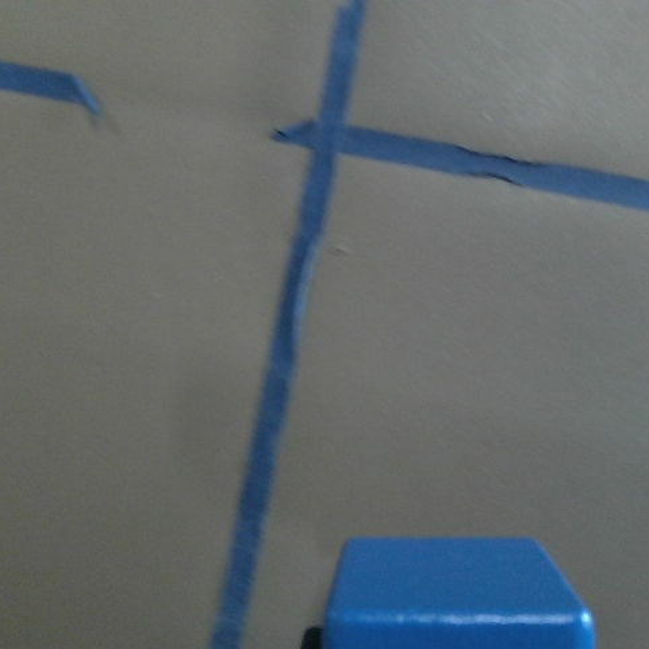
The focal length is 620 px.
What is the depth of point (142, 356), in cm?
21.3
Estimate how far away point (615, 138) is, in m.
0.210
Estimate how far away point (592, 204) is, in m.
0.209
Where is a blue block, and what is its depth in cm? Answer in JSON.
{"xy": [404, 594], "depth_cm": 12.2}
